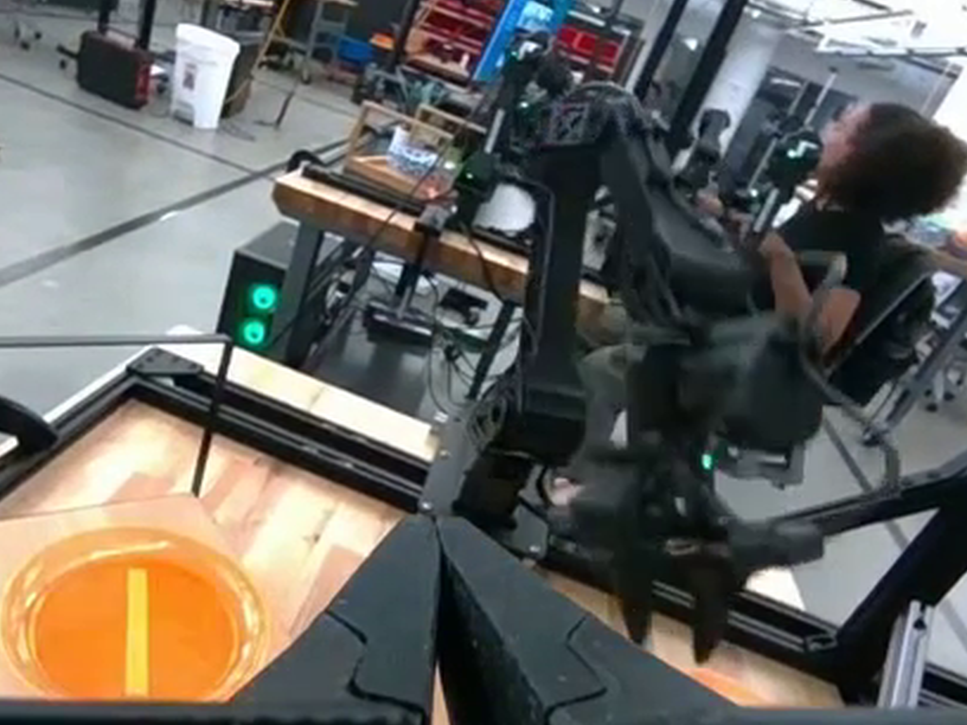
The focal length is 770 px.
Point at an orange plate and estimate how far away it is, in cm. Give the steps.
Pixel: (133, 617)
Edges: (1, 614), (264, 614)
Apparent span = 264 - 1 = 263 px
True span ≈ 15.5 cm
Distance from the camera = focal length × true span / apparent span = 770 × 15.5 / 263 = 45.4 cm
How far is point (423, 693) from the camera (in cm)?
6.1
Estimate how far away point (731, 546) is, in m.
0.464
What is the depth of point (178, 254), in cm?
337.0
